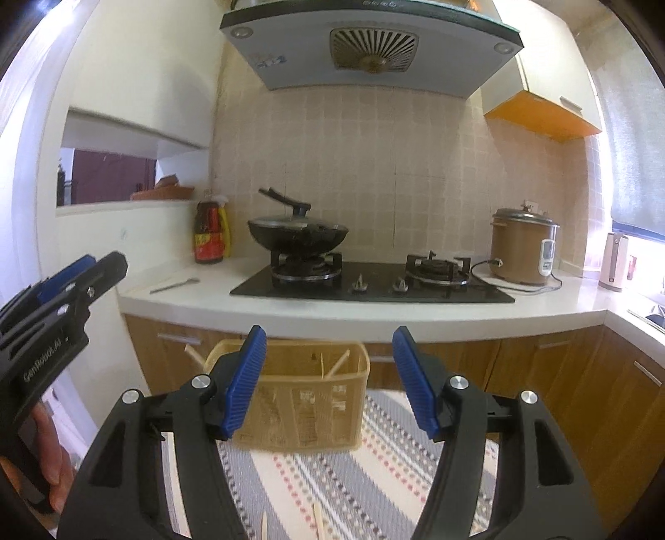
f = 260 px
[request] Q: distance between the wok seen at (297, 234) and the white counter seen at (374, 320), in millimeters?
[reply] Around 294 mm.
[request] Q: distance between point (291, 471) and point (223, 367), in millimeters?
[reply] Around 275 mm.
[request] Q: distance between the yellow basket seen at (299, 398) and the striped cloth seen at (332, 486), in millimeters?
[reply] Around 131 mm.
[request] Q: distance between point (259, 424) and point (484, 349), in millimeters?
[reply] Around 489 mm.
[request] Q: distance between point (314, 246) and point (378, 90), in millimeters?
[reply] Around 764 mm.
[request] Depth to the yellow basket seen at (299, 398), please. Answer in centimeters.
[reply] Around 25.3 cm.
